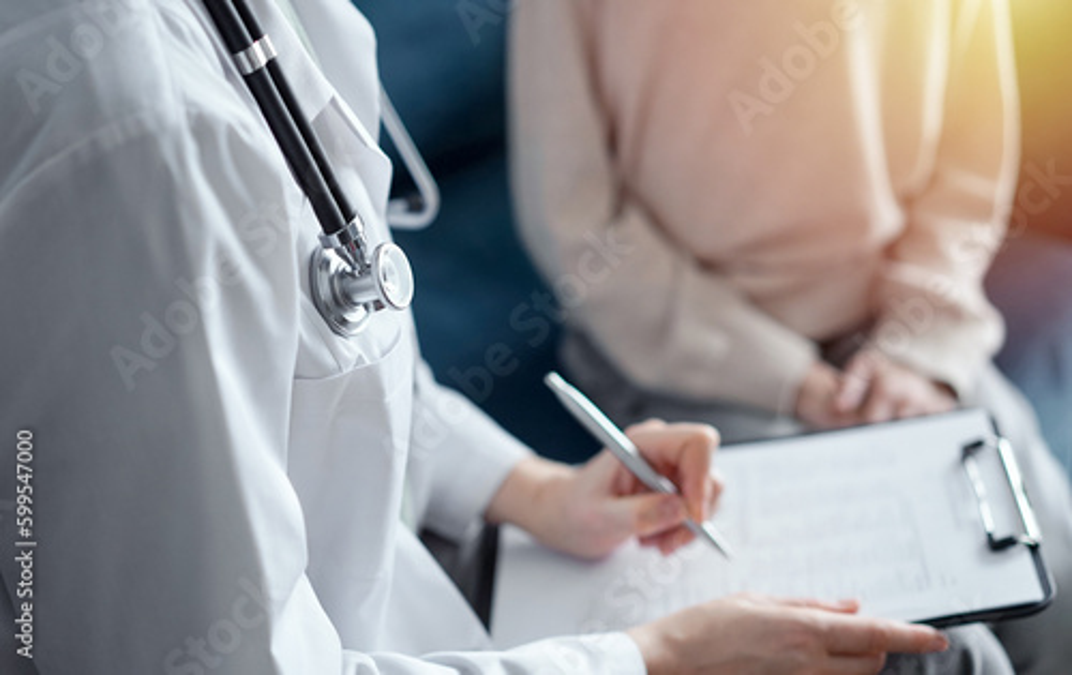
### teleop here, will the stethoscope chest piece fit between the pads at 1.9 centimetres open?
Nope

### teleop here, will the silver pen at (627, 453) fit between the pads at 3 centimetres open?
Yep

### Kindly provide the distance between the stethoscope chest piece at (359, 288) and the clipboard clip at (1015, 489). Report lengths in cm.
39.9

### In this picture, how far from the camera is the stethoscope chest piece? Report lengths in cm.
80.1

